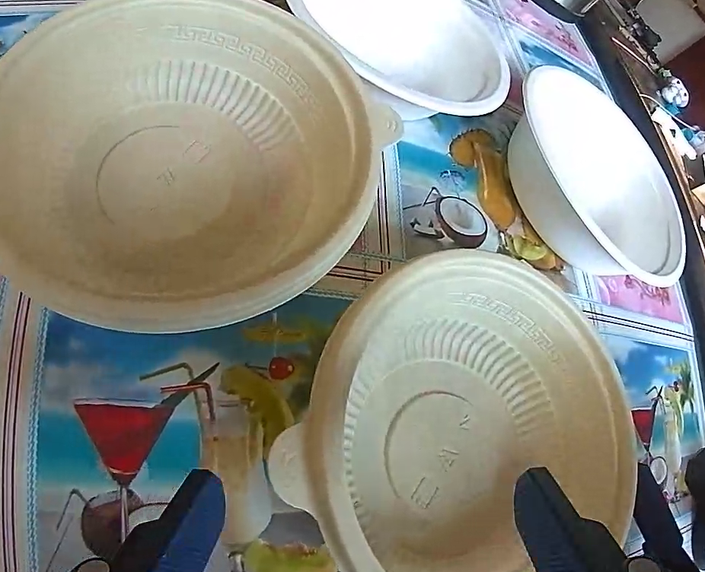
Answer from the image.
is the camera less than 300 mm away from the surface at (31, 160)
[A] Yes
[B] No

A

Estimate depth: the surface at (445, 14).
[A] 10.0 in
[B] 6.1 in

A

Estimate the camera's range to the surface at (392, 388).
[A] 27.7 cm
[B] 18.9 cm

B

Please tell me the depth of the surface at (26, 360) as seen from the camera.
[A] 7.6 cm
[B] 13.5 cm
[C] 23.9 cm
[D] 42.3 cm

B

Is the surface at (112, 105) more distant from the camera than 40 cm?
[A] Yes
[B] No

B

